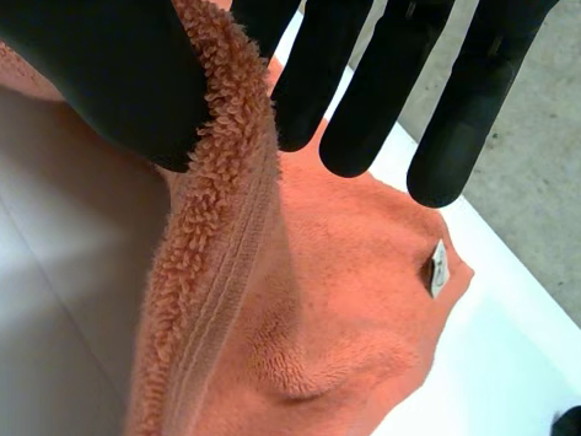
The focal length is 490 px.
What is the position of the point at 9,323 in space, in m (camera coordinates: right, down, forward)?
(-0.094, 0.035, 0.161)

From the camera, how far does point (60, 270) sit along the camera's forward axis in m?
0.182

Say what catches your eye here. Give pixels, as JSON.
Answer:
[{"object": "small white label", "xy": [436, 269]}]

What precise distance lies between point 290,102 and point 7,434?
0.128 meters

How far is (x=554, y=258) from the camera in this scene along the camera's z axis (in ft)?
1.908

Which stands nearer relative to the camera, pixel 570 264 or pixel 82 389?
pixel 82 389

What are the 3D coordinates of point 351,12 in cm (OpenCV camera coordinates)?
(1.7, -5.6, 13.0)

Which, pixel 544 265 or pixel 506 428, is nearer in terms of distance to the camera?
pixel 506 428

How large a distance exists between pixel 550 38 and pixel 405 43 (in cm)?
51.1

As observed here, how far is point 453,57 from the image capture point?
599 mm

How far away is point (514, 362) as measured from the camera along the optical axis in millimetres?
390

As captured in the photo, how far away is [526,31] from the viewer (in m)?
0.113

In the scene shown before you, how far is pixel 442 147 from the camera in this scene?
12.1cm

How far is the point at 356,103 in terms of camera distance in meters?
0.133

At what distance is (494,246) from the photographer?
0.566 m

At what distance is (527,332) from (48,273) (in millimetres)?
420

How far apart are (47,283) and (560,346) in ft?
1.591

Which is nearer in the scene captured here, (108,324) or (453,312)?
(108,324)
